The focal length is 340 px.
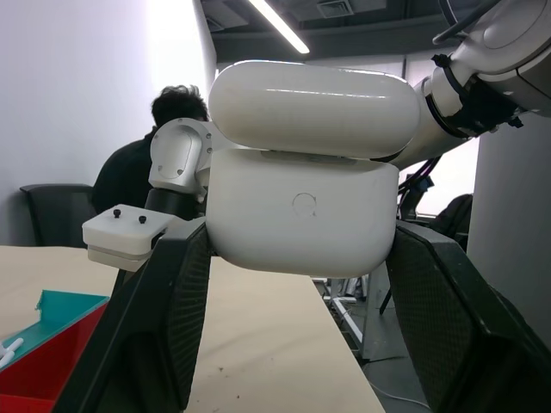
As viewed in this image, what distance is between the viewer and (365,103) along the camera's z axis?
7.6 cm

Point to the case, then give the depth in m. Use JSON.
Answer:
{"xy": [301, 216], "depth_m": 0.086}

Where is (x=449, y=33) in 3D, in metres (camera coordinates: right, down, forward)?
(0.134, -0.135, 0.257)

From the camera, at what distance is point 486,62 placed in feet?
0.774

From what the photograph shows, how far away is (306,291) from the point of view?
0.572 meters

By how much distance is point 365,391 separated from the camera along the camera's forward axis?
31.1cm

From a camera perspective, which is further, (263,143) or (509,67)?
(509,67)

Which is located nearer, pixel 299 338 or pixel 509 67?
pixel 509 67

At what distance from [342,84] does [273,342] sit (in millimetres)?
355

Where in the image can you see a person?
(137, 172)

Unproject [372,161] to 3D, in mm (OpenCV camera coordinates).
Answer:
(26, -13, 90)

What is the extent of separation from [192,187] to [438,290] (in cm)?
24.2

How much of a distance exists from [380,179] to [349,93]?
0.024 metres

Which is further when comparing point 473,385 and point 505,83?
point 505,83

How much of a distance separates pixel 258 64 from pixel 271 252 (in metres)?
0.046

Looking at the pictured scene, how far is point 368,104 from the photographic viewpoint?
0.248 feet

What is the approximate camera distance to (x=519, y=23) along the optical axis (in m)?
0.215

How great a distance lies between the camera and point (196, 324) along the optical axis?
78mm

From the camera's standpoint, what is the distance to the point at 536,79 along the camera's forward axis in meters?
0.218
